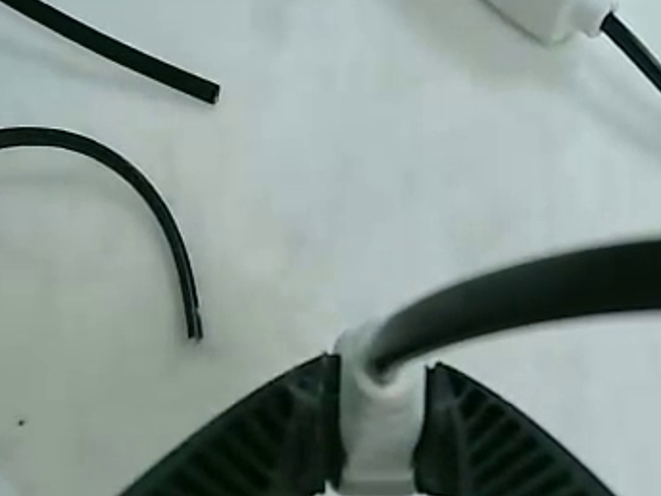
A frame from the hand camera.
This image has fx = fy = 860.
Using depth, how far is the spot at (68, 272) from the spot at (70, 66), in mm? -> around 56 mm
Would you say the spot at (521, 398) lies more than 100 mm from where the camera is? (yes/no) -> yes
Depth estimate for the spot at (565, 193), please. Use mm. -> around 203 mm
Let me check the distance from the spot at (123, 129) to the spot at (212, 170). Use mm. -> around 25 mm
